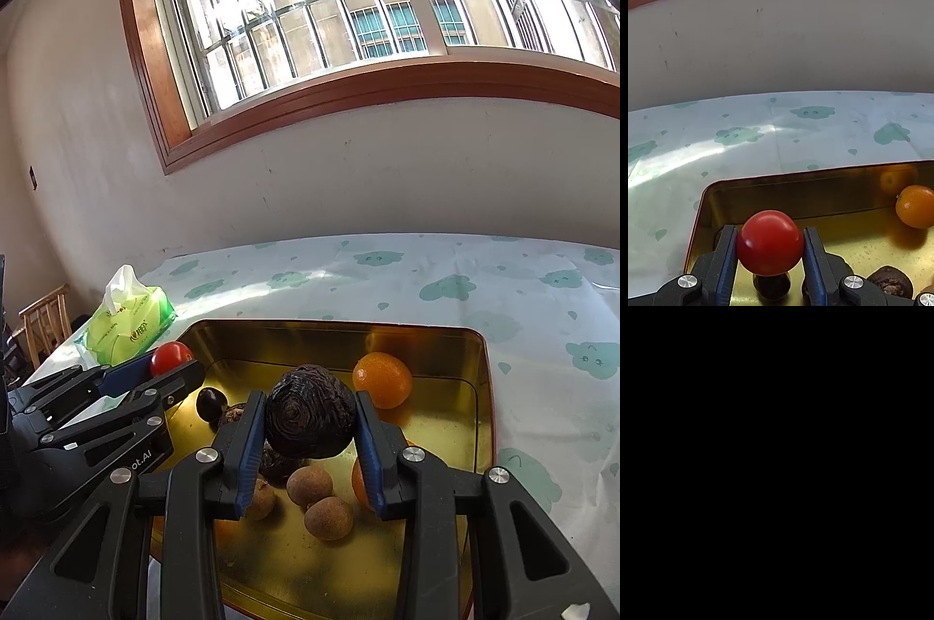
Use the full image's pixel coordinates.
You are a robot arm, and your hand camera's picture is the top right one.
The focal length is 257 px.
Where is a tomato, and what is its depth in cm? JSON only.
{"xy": [770, 241], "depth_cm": 10.4}
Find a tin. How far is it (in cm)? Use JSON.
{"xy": [722, 194], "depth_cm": 18.3}
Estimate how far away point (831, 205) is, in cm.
20.1
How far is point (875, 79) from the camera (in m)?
0.53
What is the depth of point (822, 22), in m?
0.47
